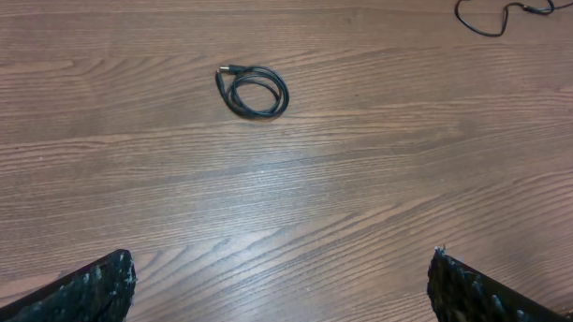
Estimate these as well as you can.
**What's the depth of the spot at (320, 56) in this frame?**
approx. 20.5 inches

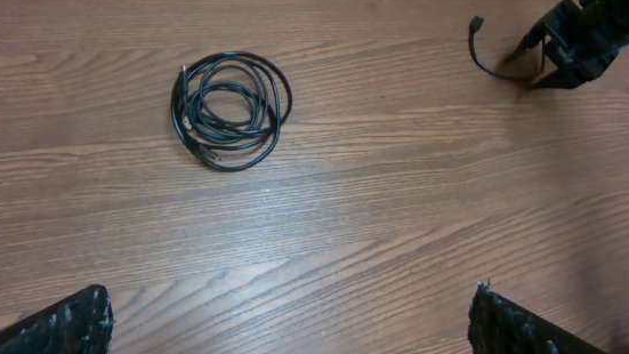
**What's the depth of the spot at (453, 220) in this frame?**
approx. 18.5 inches

